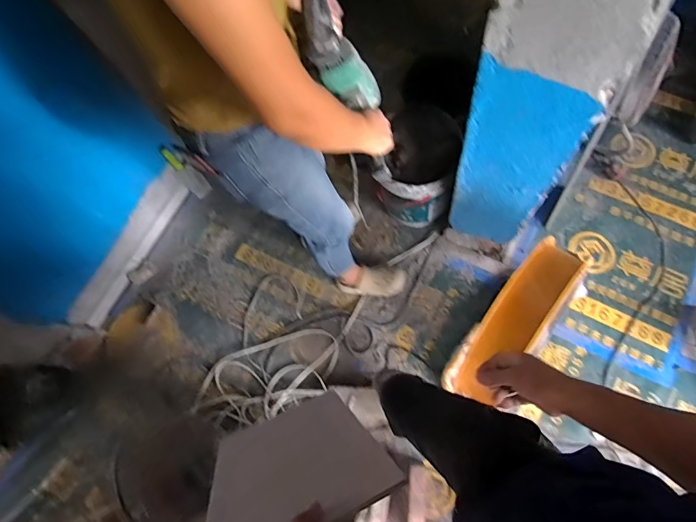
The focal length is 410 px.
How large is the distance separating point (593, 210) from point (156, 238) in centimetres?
173.8

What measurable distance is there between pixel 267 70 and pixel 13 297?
1.305 meters

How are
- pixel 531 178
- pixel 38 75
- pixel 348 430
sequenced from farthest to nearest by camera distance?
1. pixel 38 75
2. pixel 531 178
3. pixel 348 430

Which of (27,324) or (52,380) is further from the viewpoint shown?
(52,380)

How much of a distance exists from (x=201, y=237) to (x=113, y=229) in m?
0.298

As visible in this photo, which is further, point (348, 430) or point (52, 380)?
point (52, 380)

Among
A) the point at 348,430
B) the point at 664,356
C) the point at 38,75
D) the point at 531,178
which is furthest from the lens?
the point at 664,356

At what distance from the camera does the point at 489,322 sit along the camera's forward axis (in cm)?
106.4

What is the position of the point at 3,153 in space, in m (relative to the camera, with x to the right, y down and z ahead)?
(-0.882, -0.277, 1.162)

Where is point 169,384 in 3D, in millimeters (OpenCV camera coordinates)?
(-646, 452, 1591)

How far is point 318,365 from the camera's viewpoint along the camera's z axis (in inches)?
58.98

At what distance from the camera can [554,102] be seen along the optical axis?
0.725 m

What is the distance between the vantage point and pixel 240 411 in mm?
1482

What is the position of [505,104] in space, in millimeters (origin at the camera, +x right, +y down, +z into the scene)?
(310, -308, 790)

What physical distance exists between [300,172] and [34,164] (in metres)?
0.830

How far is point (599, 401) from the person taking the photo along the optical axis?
49.8 centimetres

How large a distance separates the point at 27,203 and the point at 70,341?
53.7 cm

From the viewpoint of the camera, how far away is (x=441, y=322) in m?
1.495

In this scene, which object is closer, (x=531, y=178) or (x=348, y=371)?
(x=531, y=178)

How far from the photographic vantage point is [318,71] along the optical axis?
30.27 inches

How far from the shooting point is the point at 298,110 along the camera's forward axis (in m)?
0.564

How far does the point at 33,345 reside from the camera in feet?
4.897

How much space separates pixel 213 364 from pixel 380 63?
1.596 metres
